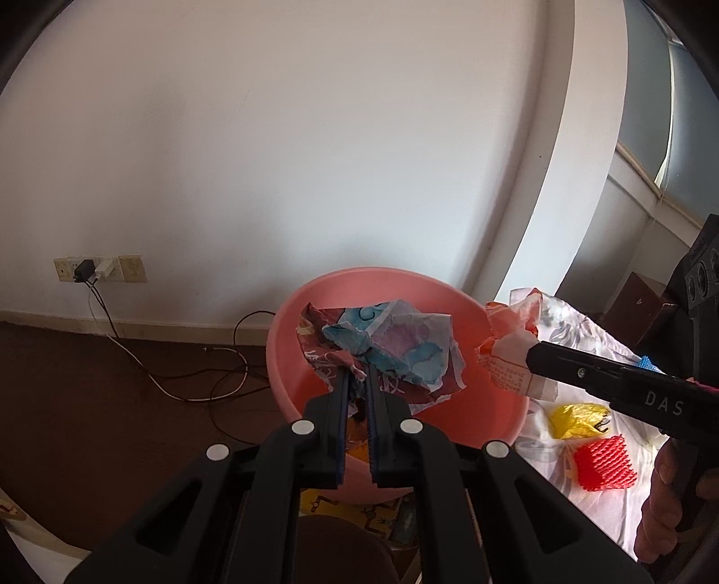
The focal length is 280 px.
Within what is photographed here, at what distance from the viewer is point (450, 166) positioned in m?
0.58

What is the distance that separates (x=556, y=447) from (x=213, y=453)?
0.27 meters

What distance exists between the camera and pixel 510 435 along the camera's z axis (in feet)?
0.53

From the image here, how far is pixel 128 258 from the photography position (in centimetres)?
56.8

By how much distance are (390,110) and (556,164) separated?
0.42 meters

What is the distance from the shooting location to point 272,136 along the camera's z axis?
486 mm

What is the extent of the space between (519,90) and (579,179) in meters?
0.28

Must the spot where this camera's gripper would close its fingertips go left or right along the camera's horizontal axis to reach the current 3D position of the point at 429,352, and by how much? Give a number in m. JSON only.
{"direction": "right", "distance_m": 0.042}

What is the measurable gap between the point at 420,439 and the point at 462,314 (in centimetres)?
23.9

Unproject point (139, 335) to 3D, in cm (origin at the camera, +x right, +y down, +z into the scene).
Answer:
(-75.3, 10.8, 73.3)

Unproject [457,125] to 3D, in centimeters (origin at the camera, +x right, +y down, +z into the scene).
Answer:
(23.1, -41.5, 51.5)

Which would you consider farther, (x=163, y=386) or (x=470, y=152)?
(x=163, y=386)

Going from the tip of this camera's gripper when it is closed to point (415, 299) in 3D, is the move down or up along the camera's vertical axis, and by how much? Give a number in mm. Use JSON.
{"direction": "up", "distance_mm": 40}

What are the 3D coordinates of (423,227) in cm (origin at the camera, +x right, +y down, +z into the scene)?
(17.0, -19.8, 68.5)

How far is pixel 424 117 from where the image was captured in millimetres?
501

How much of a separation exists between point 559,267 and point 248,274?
35.82 inches

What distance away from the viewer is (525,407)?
0.592ft

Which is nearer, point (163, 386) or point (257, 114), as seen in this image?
point (257, 114)

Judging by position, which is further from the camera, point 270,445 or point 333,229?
point 333,229

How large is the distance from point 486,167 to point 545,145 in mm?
176

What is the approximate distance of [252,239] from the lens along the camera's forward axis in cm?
63.3

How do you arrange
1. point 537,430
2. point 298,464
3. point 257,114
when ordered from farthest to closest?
point 257,114 > point 537,430 > point 298,464

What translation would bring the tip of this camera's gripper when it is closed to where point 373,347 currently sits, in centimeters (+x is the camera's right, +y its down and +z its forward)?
(0.8, -1.2, 1.2)

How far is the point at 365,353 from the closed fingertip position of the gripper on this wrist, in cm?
1.5

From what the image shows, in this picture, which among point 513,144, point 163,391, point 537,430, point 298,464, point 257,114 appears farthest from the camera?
point 163,391

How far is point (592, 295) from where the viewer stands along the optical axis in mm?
1206

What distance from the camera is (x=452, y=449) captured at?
68mm
